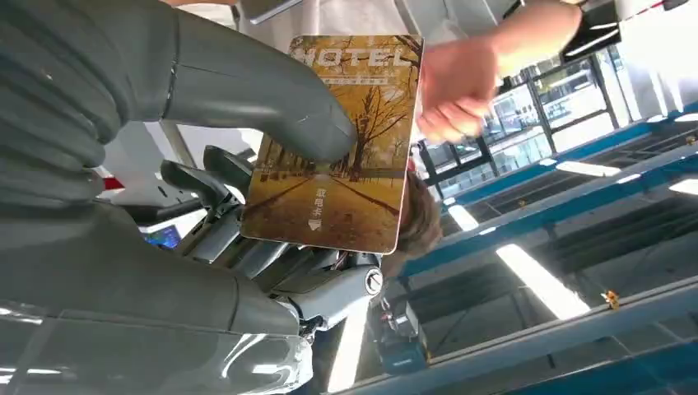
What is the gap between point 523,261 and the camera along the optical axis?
3.099 m

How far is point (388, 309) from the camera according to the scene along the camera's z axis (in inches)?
89.12

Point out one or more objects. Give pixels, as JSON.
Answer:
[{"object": "hotel key card", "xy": [375, 164]}]

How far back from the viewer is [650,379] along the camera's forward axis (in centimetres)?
178.4

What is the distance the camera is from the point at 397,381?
237.9cm

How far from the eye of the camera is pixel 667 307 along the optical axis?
2.004 m

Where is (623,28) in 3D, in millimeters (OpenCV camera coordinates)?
(1914, -1203, 2464)

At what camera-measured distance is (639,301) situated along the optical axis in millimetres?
2047

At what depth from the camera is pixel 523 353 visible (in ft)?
7.261

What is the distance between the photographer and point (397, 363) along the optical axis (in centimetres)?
222.4
